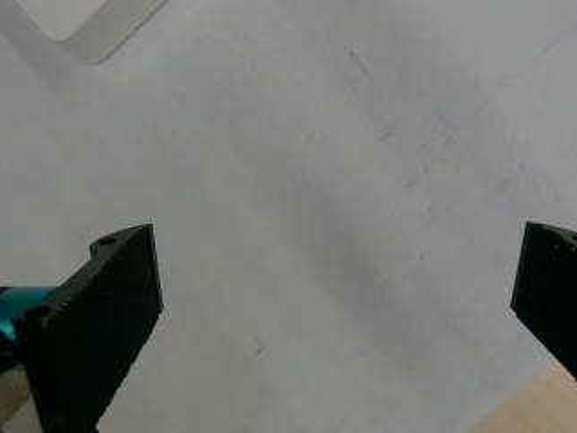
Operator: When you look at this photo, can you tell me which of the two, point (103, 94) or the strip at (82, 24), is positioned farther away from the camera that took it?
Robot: Looks like point (103, 94).
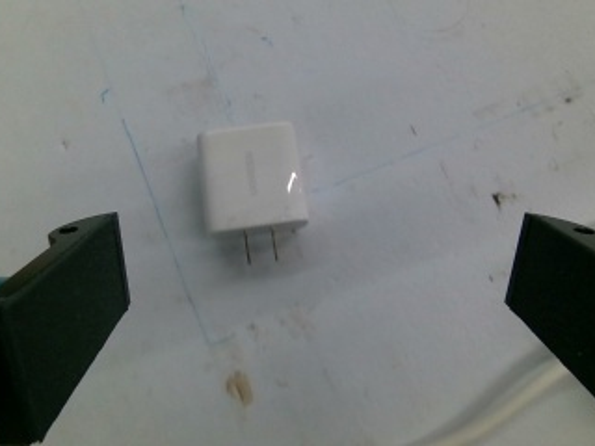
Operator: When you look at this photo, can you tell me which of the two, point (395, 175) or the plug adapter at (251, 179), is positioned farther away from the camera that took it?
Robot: Looks like point (395, 175).
